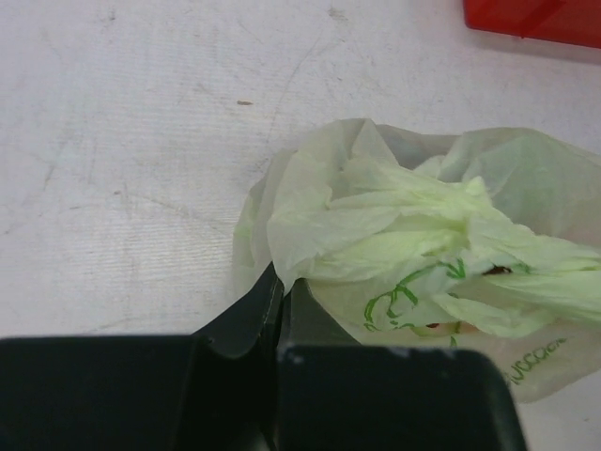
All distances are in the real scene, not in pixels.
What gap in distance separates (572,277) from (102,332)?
27.5cm

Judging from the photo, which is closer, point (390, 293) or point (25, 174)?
point (390, 293)

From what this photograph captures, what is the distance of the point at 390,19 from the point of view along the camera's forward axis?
13.94 inches

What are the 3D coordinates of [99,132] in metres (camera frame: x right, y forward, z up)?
(-0.150, 0.276, 0.074)

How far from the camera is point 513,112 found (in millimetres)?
368

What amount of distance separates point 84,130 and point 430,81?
0.305m

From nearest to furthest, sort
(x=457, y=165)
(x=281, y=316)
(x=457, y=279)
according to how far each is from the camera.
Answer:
(x=281, y=316)
(x=457, y=279)
(x=457, y=165)

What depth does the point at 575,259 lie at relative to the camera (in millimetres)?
155

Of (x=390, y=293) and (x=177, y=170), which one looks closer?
(x=390, y=293)

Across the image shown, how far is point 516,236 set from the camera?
15.7 centimetres

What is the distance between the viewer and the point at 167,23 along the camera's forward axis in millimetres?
303

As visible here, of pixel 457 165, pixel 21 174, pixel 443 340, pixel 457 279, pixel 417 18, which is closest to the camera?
pixel 457 279

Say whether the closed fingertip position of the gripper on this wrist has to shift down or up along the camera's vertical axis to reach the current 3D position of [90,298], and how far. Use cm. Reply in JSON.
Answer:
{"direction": "down", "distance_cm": 3.1}

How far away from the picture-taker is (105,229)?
26.5cm

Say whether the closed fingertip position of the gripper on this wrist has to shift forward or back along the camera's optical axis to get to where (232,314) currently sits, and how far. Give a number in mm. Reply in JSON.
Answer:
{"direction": "back", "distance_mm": 58}

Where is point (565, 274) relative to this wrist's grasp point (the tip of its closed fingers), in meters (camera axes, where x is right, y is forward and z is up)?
(0.118, 0.005, -0.002)

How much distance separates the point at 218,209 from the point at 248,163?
4.6 centimetres

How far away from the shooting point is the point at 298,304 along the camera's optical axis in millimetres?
98

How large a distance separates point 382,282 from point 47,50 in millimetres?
303

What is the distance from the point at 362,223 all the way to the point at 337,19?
27.0cm

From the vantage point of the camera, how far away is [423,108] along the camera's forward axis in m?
0.345

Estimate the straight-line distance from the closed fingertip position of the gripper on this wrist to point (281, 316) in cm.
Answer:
5.5

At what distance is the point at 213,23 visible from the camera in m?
0.312

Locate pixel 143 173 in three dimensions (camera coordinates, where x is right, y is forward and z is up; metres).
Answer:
(-0.117, 0.278, 0.043)

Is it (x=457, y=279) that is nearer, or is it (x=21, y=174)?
(x=457, y=279)

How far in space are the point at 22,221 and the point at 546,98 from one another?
487 mm

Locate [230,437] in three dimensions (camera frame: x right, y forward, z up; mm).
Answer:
(-10, 55, -31)
